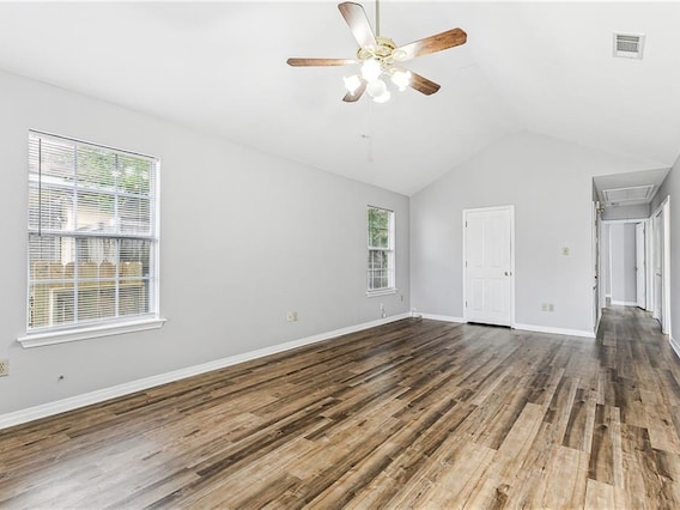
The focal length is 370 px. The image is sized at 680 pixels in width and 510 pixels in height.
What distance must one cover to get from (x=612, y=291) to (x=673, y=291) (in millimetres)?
5431

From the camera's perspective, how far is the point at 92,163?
322 cm

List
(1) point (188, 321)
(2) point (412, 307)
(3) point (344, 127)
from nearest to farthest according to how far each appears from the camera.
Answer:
1. (1) point (188, 321)
2. (3) point (344, 127)
3. (2) point (412, 307)

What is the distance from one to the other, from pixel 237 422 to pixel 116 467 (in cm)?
77

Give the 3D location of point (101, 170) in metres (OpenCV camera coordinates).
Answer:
(-2.07, -0.73, 3.27)

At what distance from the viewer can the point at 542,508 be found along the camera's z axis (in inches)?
66.8

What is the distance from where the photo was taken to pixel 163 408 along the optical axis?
2967 millimetres

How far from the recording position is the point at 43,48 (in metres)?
2.62

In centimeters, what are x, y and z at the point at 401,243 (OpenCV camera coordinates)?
(121, -22, 704)

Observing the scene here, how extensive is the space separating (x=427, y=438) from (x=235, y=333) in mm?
2551

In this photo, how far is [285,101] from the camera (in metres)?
3.79

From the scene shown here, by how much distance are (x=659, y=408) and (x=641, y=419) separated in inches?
14.4

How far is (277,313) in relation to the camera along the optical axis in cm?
469

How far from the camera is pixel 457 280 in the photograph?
21.9 ft

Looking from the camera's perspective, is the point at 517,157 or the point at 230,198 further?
the point at 517,157

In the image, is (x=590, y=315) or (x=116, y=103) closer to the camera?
(x=116, y=103)

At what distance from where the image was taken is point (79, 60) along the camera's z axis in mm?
2762

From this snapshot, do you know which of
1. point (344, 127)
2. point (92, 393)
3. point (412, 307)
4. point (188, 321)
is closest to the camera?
point (92, 393)

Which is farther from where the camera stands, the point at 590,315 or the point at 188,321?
the point at 590,315

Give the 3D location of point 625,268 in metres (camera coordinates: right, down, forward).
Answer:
(7.41, 0.36, 9.16)

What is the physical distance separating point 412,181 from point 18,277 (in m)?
5.57

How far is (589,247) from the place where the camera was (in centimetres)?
535

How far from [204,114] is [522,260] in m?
5.17
